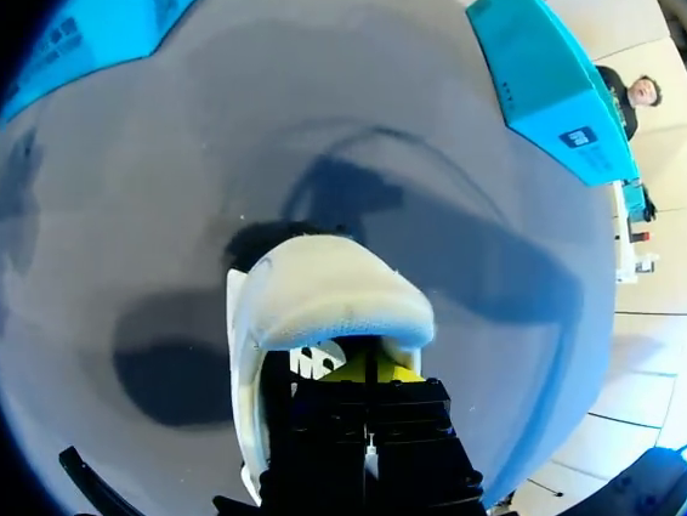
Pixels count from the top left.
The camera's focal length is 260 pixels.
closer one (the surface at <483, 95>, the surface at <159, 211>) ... the surface at <159, 211>
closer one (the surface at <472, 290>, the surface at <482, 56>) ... the surface at <472, 290>
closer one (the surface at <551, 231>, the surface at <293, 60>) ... the surface at <293, 60>
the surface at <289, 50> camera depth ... 17 centimetres
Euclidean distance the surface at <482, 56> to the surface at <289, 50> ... 30 centimetres
